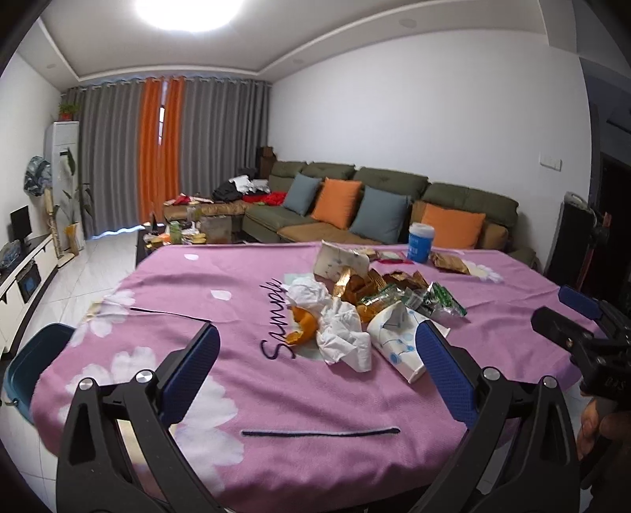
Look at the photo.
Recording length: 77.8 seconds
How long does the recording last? 77.8 seconds
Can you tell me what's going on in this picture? Gripper jaws reach toward a table covered with a flowered cloth and a pile of crumpled wrappers and paper, with a sofa and curtains in the living room behind.
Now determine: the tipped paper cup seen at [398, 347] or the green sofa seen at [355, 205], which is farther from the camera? green sofa
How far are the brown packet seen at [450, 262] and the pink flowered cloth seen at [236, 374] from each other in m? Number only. 0.48
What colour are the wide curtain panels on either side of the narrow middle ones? Grey
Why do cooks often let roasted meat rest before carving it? Resting helps the meat hold on to its juices when it is cut.
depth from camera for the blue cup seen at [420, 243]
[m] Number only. 0.48
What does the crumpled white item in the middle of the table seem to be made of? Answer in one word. Paper
